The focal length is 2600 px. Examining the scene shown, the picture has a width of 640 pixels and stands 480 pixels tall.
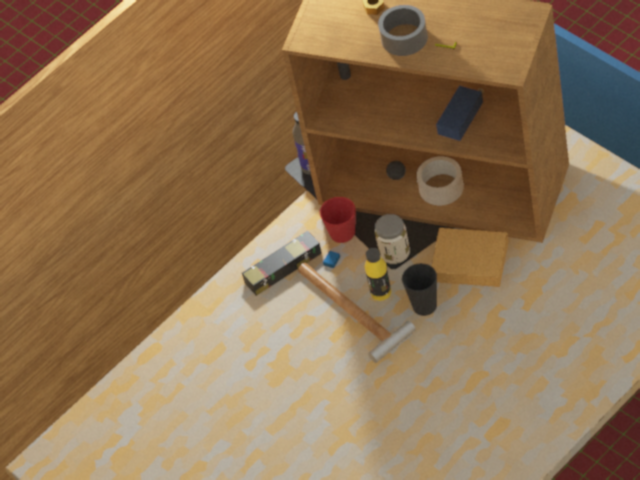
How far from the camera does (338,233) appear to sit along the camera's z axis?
552.5 cm

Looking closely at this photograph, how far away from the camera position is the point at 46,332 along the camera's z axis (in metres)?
5.766

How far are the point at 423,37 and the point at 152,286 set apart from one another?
112.9 centimetres

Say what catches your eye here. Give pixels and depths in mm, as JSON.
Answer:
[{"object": "block", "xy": [459, 113], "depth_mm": 5351}, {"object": "box", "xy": [470, 257], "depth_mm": 5445}]

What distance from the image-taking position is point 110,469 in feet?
17.369

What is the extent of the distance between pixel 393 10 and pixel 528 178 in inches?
23.13

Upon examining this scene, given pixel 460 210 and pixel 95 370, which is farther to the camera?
pixel 95 370

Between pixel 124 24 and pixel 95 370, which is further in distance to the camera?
pixel 95 370

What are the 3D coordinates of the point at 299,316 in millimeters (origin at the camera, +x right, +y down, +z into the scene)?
(-43, 161, 5461)

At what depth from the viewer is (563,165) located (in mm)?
5549

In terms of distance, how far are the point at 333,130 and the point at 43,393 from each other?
0.984 metres

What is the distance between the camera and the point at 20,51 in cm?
710.3

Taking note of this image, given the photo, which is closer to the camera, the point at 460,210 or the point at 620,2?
the point at 460,210

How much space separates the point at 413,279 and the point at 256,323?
0.347 m

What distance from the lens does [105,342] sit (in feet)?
19.547

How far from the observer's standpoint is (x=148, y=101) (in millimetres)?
5621

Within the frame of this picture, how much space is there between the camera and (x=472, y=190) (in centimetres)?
558.2

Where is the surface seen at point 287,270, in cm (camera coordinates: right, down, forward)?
(-6.9, 6.5, 551.8)
